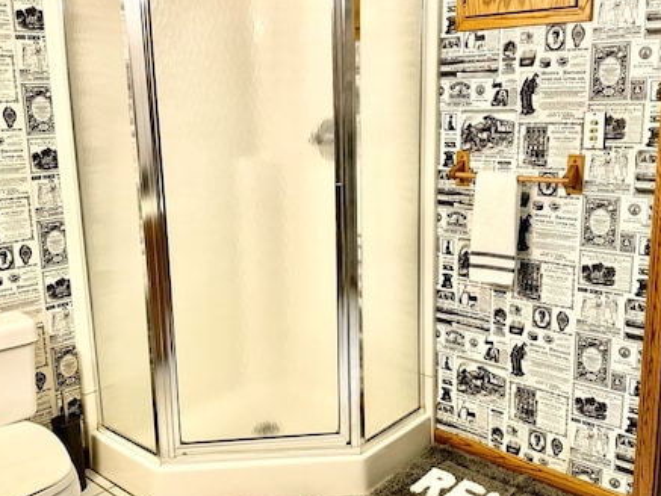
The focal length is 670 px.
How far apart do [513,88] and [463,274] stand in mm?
711

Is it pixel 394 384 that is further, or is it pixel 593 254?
pixel 394 384

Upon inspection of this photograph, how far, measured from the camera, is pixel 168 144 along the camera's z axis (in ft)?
7.45

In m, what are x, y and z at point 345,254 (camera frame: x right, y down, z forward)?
(0.05, 0.02, 2.33)

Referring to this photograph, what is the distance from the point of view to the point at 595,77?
2.11m

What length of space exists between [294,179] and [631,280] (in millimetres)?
1173

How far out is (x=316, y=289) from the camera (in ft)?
8.04

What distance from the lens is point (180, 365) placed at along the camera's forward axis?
240 cm

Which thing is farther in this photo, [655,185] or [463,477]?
[463,477]

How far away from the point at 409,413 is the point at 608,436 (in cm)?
76

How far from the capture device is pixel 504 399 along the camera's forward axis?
2525mm

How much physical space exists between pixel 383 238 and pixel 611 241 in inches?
30.8

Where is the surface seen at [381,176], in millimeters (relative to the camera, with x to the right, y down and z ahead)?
(186, -259, 2422)

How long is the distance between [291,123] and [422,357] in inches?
42.3

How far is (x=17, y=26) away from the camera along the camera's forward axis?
7.52ft

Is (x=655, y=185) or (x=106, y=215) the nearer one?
(x=655, y=185)

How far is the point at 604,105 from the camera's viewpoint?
2.11 meters

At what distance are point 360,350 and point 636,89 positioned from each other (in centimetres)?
124

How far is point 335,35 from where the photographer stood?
2.19 meters

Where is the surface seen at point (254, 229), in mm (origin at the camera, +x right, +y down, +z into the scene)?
(-277, -70, 2480)

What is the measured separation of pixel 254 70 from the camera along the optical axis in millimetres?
2369
